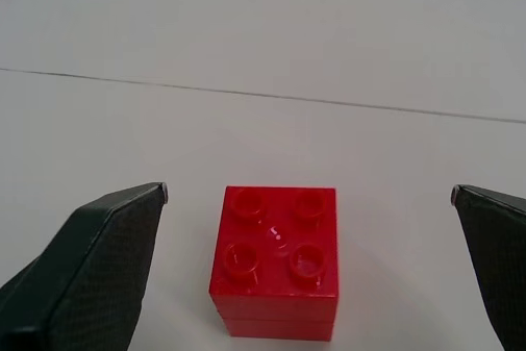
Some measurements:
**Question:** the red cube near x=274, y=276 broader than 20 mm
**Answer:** Yes

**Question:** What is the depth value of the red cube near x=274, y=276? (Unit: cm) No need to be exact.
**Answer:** About 10 cm

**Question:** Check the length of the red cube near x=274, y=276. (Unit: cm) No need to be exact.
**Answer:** About 4 cm

